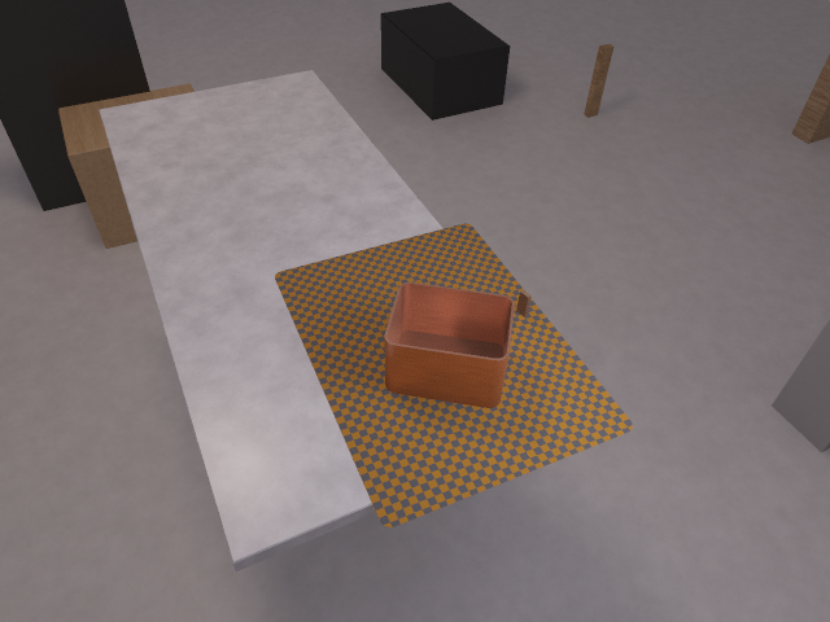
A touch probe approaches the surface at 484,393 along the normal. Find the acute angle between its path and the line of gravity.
90°.
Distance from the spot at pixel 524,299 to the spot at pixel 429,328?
7.3 in.
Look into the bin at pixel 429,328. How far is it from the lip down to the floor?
4.6 in.
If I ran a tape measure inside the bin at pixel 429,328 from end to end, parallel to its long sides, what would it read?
7.5 in.
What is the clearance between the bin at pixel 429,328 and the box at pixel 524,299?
3.4 in.
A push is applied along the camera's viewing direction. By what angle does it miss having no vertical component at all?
45°.
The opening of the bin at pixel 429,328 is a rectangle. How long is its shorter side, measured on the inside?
5.5 in.
